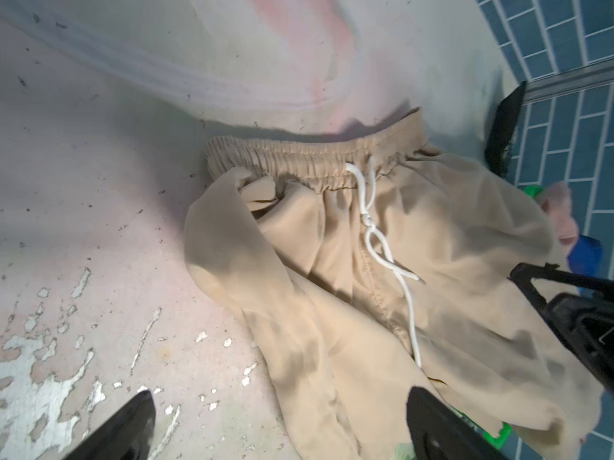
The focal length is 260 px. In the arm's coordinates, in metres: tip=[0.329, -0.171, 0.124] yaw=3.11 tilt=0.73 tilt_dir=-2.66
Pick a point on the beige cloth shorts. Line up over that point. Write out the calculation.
Beige cloth shorts: pixel (339, 323)
Where the gripper would land: (177, 308)
Offset right in the picture ~ 0.125 m
Offset up in the picture ~ -0.028 m
Picture right, in the arm's axes = (cos(yaw), sin(yaw)) = (cos(3.11), sin(3.11)) = (-1.000, 0.032)
Picture up, in the arm's axes = (-sin(yaw), cos(yaw)) = (-0.032, -1.000)
Move = offset right * picture right + offset up * picture up = 0.125 * (-1.000, 0.032) + (-0.028) * (-0.032, -1.000) = (-0.124, 0.032) m
Target = tip + move = (0.329, -0.171) + (-0.124, 0.032) = (0.205, -0.139) m
Length of the move = sqrt((-0.124)**2 + 0.032**2) = 0.128 m
Already lined up (within 0.02 m)? 0.128 >= 0.02, so no
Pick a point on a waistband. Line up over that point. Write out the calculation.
Waistband: pixel (311, 165)
Where the gripper would land: (177, 308)
Offset right in the picture ~ 0.115 m
Offset up in the picture ~ 0.102 m
Picture right, in the arm's axes = (cos(yaw), sin(yaw)) = (cos(3.11), sin(3.11)) = (-1.000, 0.032)
Picture up, in the arm's axes = (-sin(yaw), cos(yaw)) = (-0.032, -1.000)
Move = offset right * picture right + offset up * picture up = 0.115 * (-1.000, 0.032) + 0.102 * (-0.032, -1.000) = (-0.118, -0.098) m
Target = tip + move = (0.329, -0.171) + (-0.118, -0.098) = (0.211, -0.269) m
Length of the move = sqrt((-0.118)**2 + (-0.098)**2) = 0.153 m
Already lined up (within 0.02 m)? 0.153 >= 0.02, so no
